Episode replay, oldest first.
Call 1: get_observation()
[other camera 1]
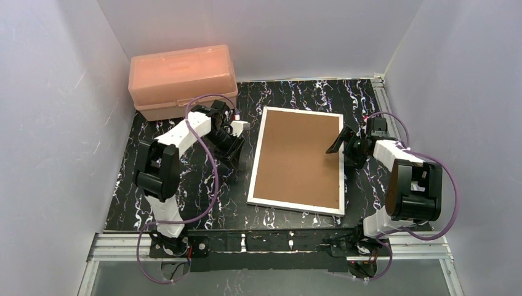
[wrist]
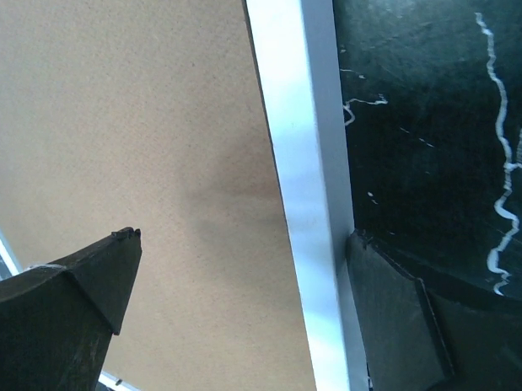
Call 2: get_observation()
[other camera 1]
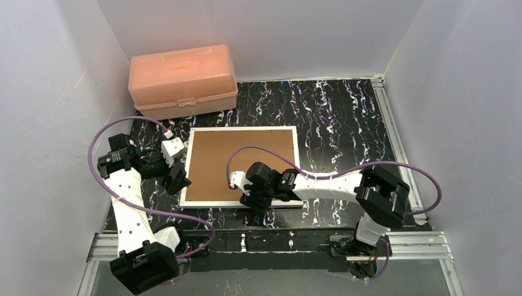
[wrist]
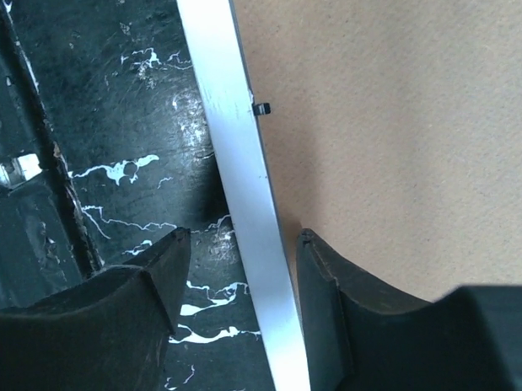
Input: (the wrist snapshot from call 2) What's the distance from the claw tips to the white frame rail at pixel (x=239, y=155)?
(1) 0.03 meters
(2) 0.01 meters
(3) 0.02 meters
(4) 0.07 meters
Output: 1
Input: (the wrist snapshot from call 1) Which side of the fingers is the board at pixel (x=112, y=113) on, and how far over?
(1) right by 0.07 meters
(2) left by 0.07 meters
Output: 2
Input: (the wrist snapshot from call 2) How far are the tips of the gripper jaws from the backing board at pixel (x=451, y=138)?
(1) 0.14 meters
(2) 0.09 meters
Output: 2
